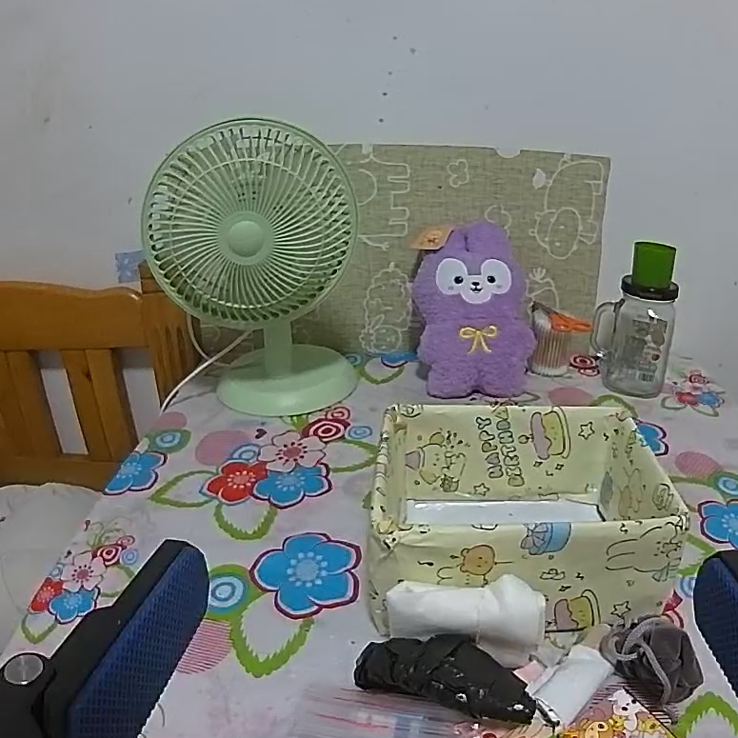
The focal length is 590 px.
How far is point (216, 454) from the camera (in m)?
0.567
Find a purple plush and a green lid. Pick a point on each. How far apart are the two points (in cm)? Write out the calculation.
Purple plush: pixel (470, 286), depth ≈ 69.6 cm
Green lid: pixel (650, 256), depth ≈ 65.7 cm
Offset in the image plane ≈ 21.6 cm
Depth offset = 69.6 - 65.7 = 3.9 cm
Distance = sqrt(offset in the image plane^2 + depth offset^2) = sqrt(21.6^2 + 3.9^2) = 21.9 cm
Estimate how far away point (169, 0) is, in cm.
59.6
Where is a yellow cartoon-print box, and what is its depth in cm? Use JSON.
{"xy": [603, 569], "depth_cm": 34.6}
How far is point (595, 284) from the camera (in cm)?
80.7
